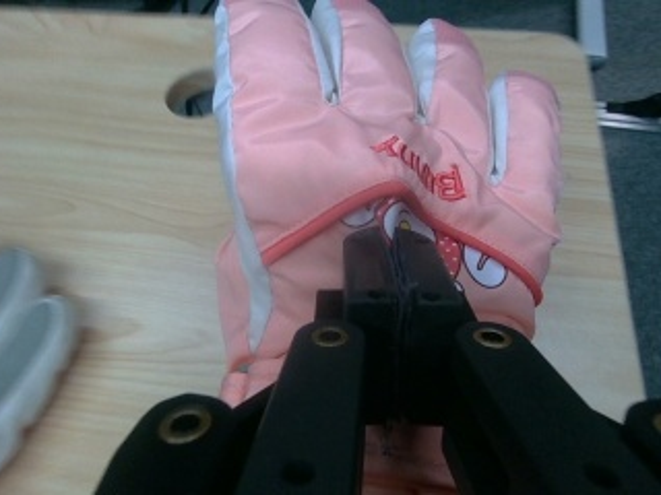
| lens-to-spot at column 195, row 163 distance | 269 mm |
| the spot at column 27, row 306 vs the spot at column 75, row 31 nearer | the spot at column 27, row 306 |
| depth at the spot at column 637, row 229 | 897 mm |
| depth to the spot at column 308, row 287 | 120 mm |
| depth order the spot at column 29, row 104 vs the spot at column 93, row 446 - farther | the spot at column 29, row 104 |
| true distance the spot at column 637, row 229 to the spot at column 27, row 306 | 1034 mm |
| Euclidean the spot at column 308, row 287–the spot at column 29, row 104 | 298 mm |
